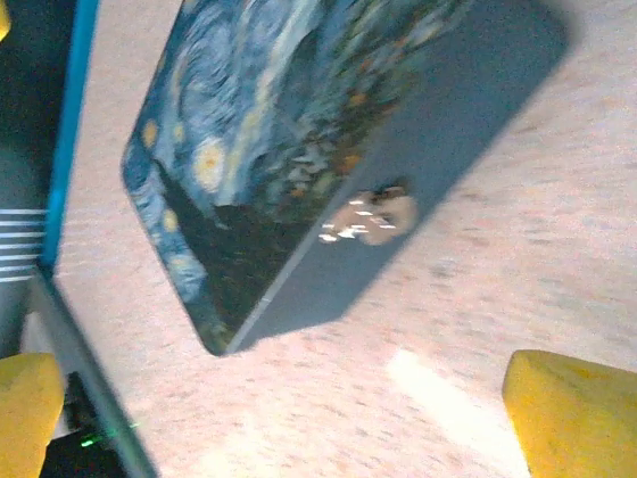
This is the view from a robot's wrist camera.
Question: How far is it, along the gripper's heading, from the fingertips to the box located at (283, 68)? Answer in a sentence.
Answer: The remaining forward travel before the fingers are even with the box located at (283, 68) is 89 mm.

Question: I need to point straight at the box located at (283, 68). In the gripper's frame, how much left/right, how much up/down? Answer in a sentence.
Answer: The alignment correction needed for the box located at (283, 68) in gripper coordinates is 1 mm right and 48 mm up.

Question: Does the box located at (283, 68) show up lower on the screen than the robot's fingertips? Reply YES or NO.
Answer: NO.

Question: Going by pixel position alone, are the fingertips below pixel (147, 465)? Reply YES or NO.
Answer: NO.

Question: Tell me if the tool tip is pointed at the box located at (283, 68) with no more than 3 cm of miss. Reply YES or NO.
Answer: NO

